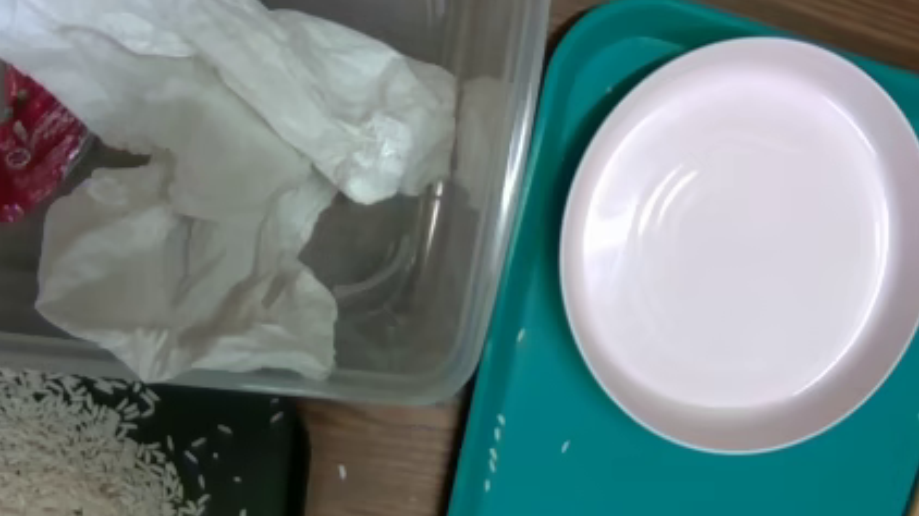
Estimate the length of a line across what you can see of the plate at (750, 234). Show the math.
Physical size ≈ 18.6 cm
Opposite edges: (748, 40), (748, 451)
Size in pixels = 451 - 40 = 411 px
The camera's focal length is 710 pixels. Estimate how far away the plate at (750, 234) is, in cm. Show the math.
Depth = focal length × physical size / size in pixels = 710 × 18.6 / 411 = 32.1 cm
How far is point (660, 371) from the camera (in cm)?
33.4
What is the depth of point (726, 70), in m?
0.305
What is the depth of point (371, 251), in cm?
29.6
